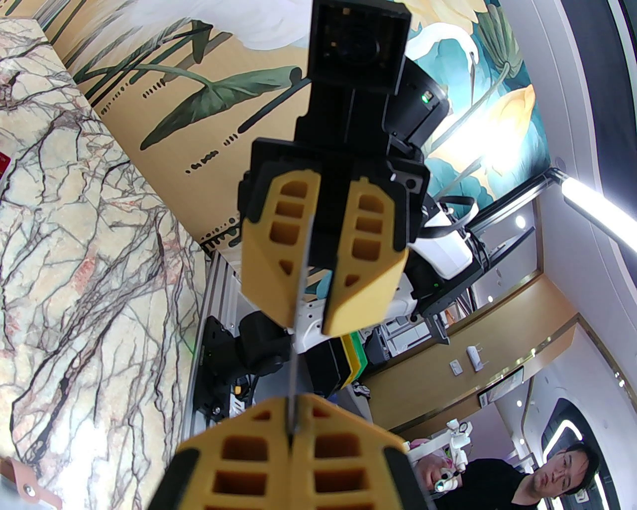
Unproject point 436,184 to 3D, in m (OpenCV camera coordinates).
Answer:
(0.349, -0.142, 0.724)

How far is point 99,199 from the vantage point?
44.4 centimetres

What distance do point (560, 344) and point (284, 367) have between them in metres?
3.174

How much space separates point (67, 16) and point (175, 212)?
1.806ft

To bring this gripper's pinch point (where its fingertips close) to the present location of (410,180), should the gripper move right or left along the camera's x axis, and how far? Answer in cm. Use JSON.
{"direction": "right", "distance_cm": 7.1}

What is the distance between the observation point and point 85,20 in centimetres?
46.4

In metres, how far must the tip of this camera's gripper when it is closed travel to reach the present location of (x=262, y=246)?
0.051

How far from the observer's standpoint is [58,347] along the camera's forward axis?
0.266 meters

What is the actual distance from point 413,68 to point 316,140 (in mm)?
92

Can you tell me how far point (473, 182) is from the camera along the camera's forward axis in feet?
2.381

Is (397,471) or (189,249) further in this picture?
(189,249)

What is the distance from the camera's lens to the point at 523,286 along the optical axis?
287.3cm

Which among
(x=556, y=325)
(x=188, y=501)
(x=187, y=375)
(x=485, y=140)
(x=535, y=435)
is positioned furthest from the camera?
(x=535, y=435)

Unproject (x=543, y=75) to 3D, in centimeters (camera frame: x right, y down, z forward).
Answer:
(164.5, -109.2, 139.9)

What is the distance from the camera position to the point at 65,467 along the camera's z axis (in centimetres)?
18.8

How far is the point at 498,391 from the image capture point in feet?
8.337

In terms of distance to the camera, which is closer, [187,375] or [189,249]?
[187,375]

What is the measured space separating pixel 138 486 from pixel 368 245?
0.341 metres

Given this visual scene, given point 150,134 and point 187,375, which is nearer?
point 187,375

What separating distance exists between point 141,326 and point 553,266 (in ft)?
11.615

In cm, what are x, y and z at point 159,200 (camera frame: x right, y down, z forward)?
(-25.8, -8.6, 62.1)

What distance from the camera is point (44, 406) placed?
209mm

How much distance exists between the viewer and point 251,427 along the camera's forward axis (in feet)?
0.230

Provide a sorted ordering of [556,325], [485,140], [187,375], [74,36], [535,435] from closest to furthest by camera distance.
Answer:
[187,375] < [74,36] < [485,140] < [556,325] < [535,435]

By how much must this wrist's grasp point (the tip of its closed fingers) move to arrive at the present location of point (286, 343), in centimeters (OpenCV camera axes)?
(0.2, 9.1, 35.5)

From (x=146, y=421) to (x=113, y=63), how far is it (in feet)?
2.117

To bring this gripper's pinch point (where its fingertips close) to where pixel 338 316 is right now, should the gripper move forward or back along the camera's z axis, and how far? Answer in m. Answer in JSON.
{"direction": "forward", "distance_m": 0.018}
